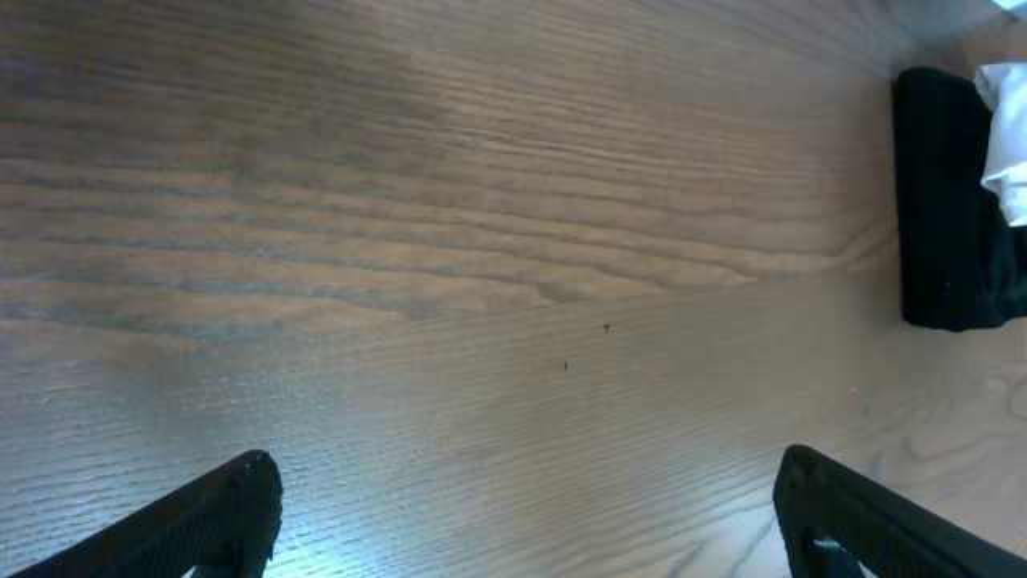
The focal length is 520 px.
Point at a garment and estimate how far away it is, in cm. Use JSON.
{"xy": [960, 248], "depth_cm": 50.9}
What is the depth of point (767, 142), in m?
0.424
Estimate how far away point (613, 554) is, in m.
0.321
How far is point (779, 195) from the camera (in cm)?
43.0
